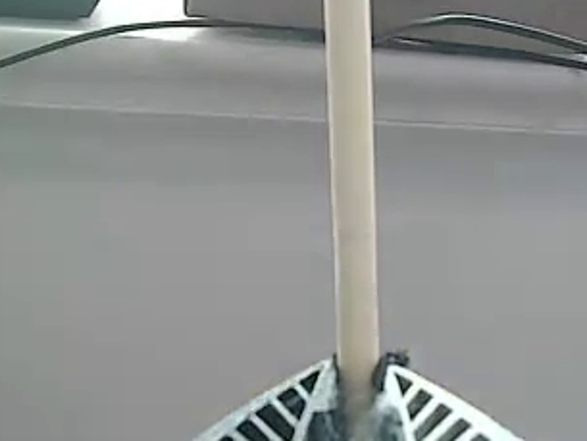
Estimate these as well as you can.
How far do you reckon the surface at (181, 135) is from the surface at (518, 284)? Tell me briefly.

~16.9 cm

At what distance from the camera does the surface at (518, 284) appear? Tell me briefly.

Approximately 39.9 cm.

What's the depth of the surface at (532, 345) in this frame? Tell me briefly.

Somewhere near 41.2 cm.

the depth at the surface at (387, 133)? Tell me briefly.

I'd say 36.6 cm.

camera to the surface at (181, 135) distance pls
Tell me briefly.

Somewhere near 35.6 cm.

Distance of the surface at (281, 233) from the lens? Tell me briefly.

37.6 cm or so.

At what distance from the camera does the surface at (528, 156) appear? Tell me briefly.

It's about 38.0 cm away.

